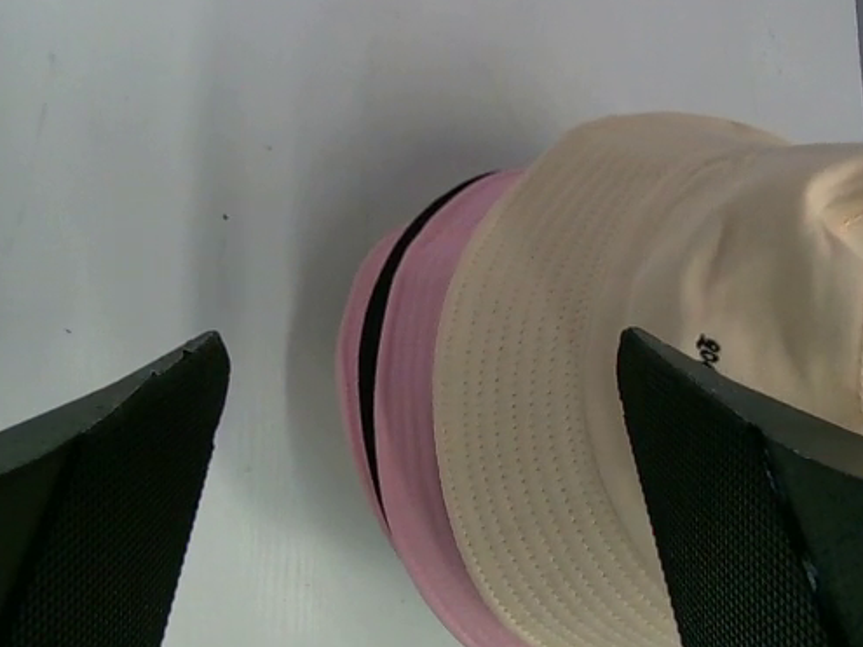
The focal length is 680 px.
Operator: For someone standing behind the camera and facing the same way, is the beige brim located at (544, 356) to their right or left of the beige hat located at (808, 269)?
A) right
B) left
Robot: B)
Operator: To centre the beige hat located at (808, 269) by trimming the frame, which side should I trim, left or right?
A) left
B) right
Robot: A)
